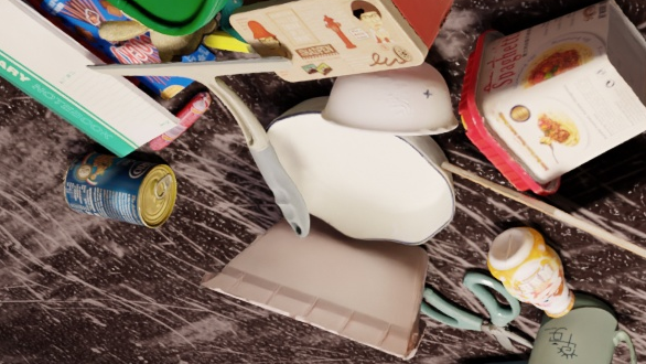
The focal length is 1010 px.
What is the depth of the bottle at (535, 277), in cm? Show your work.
Edges: (497, 235), (571, 309)
Real size ~ 10.7 cm
Size in pixels = sqrt((571 - 497)**2 + (309 - 235)**2) = 105 px
Distance = focal length * real size / size in pixels = 1010 * 10.7 / 105 = 102.9 cm
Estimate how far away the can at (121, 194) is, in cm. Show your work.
Edges: (64, 179), (176, 198)
Real size ~ 13.4 cm
Size in pixels = sqrt((176 - 64)**2 + (198 - 179)**2) = 114 px
Distance = focal length * real size / size in pixels = 1010 * 13.4 / 114 = 118.7 cm
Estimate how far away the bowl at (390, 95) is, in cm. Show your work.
Edges: (322, 117), (451, 95)
Real size ~ 11.0 cm
Size in pixels = sqrt((451 - 322)**2 + (117 - 95)**2) = 131 px
Distance = focal length * real size / size in pixels = 1010 * 11.0 / 131 = 84.8 cm
